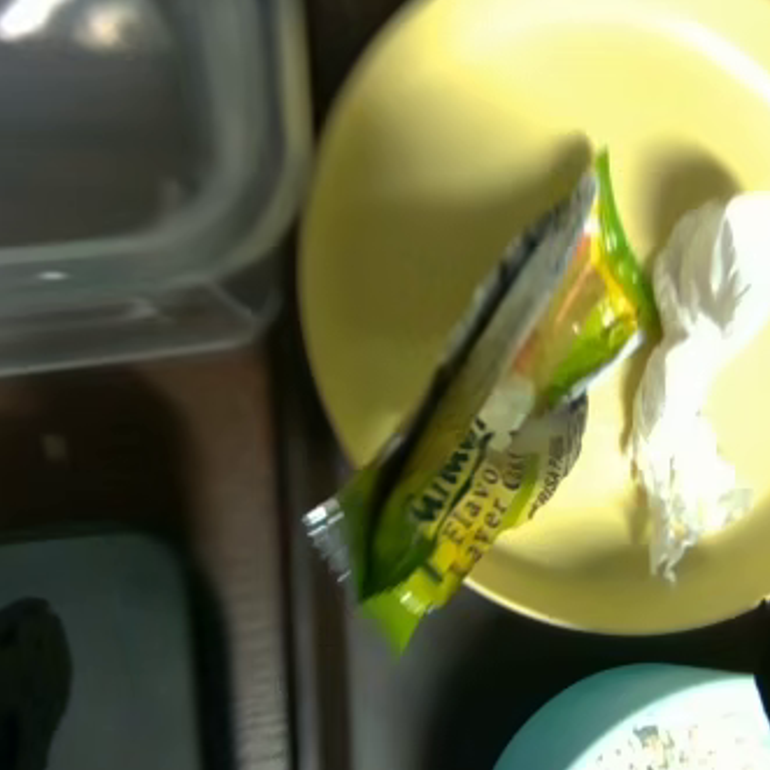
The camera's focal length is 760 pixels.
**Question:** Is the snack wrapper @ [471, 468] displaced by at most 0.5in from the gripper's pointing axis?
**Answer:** no

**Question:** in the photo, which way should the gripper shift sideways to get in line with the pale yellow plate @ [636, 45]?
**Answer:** right

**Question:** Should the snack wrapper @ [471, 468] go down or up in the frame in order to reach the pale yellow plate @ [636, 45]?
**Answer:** up

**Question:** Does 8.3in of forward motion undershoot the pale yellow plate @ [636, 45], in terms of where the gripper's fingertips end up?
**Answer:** no

